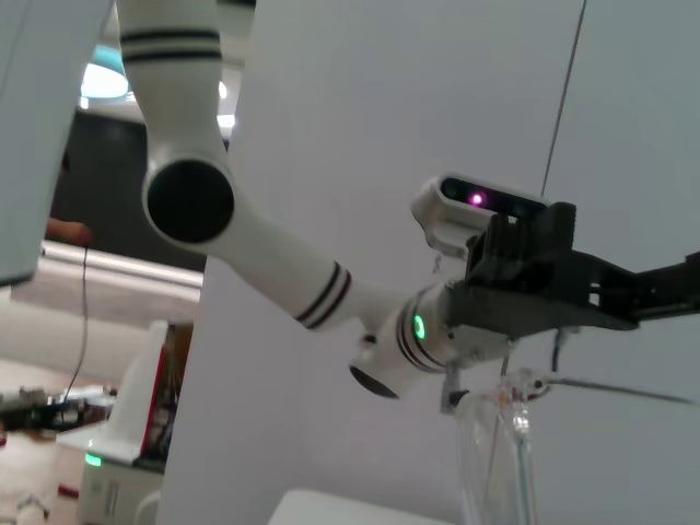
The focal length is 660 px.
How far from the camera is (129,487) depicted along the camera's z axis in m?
1.889

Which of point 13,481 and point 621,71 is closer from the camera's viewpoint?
point 621,71

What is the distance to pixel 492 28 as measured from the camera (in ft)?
2.533

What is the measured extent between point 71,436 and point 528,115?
1.863m

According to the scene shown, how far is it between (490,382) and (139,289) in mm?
3466

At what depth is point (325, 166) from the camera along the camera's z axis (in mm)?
783

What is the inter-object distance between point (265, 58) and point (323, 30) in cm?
7.7

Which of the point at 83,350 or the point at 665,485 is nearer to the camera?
the point at 665,485

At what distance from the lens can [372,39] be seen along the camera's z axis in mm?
787

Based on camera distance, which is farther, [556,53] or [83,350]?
[83,350]

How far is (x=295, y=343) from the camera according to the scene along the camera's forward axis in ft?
2.602

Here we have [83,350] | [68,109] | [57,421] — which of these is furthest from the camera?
[83,350]

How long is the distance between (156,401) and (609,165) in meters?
1.547

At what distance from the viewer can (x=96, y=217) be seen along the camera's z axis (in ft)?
12.329

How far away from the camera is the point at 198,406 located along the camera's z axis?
31.92 inches

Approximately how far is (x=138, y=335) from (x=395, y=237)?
3191 millimetres

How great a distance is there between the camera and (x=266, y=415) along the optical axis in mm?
799

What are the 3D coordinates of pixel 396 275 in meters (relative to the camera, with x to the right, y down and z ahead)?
(0.046, 0.012, 0.774)

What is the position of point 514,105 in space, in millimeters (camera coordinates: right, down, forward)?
(180, -182, 760)

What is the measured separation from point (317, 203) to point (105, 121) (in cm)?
335.3

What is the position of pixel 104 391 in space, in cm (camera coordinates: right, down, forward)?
(-109.7, 54.8, 289.6)

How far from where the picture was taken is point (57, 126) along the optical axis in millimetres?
294

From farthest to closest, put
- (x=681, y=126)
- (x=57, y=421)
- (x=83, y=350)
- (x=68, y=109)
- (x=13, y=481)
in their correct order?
1. (x=83, y=350)
2. (x=57, y=421)
3. (x=13, y=481)
4. (x=681, y=126)
5. (x=68, y=109)
